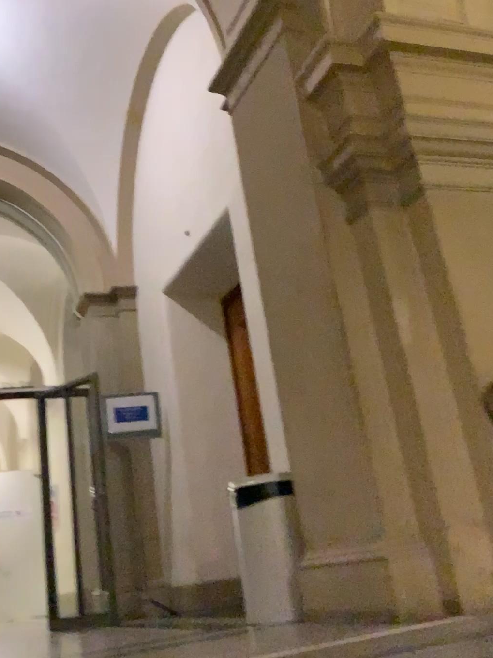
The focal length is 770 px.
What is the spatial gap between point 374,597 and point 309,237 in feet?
5.30

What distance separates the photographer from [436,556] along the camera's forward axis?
311cm

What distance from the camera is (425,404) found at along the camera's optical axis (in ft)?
10.7

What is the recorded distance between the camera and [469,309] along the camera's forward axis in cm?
328

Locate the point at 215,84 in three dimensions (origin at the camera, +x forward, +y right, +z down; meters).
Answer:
(4.55, -0.19, -1.46)

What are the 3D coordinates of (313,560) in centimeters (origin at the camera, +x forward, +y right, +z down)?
(366, 31, 107)

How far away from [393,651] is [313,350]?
1.37 m

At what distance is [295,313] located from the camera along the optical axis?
12.6 ft

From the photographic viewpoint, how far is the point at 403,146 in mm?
3472

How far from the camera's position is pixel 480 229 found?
3.45 meters

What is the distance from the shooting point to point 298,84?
3.83 m

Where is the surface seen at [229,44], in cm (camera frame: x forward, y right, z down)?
(439, -10, -164)

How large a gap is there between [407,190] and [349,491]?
1358 mm

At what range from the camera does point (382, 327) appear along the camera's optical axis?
342 cm

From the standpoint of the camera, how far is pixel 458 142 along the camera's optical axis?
3.53 metres
